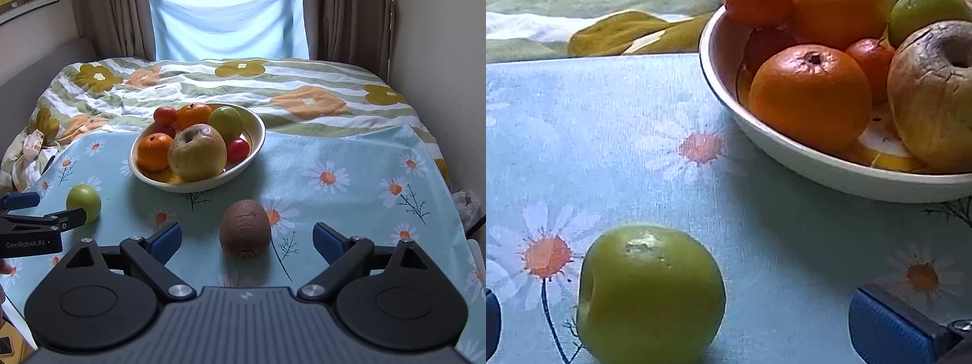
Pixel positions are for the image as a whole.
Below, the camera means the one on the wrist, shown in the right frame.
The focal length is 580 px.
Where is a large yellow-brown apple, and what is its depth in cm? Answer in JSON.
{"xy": [961, 95], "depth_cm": 22.3}
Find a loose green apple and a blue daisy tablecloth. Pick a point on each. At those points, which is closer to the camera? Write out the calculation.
Loose green apple: pixel (651, 297), depth ≈ 18.0 cm
Blue daisy tablecloth: pixel (499, 153), depth ≈ 29.7 cm
Comparison: 18.0 < 29.7
Closer to the camera: loose green apple
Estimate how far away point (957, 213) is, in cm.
25.0
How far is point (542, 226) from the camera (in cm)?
25.8
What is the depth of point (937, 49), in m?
0.240
